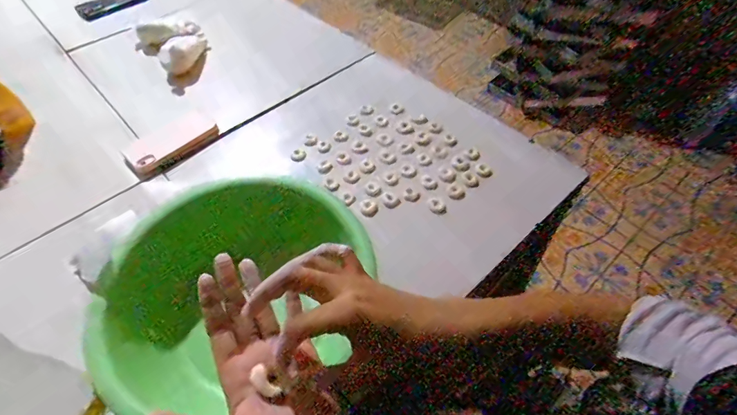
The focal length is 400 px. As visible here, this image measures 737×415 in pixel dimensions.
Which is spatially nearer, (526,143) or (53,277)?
(53,277)

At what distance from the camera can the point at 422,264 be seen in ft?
1.790

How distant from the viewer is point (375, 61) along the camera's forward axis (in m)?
0.850

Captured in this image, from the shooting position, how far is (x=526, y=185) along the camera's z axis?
80.4cm

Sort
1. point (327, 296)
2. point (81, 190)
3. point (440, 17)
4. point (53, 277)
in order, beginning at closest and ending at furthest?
point (327, 296), point (53, 277), point (81, 190), point (440, 17)

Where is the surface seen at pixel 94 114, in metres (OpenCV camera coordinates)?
(-0.504, -0.171, 0.738)

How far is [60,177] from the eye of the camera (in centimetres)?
65.5

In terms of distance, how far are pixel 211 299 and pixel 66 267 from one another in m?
0.363

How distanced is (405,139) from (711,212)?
0.425 meters

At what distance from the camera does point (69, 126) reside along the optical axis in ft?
2.374

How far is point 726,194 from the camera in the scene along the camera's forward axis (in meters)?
0.313

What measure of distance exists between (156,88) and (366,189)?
47.4cm

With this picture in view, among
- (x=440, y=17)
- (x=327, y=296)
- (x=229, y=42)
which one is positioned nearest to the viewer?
(x=327, y=296)

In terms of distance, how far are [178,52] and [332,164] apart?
42.4 cm

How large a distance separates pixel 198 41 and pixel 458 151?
0.610m

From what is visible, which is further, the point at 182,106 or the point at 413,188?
the point at 182,106

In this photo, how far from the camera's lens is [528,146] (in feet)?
2.335

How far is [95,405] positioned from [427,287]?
0.384 meters

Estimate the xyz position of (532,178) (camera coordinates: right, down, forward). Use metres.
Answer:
(0.318, -0.056, 0.778)

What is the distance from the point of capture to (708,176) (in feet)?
1.020

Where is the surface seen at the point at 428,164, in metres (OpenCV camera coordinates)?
(0.095, -0.069, 0.637)

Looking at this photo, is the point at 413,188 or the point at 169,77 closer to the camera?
the point at 413,188

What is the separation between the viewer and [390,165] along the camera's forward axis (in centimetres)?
65.0
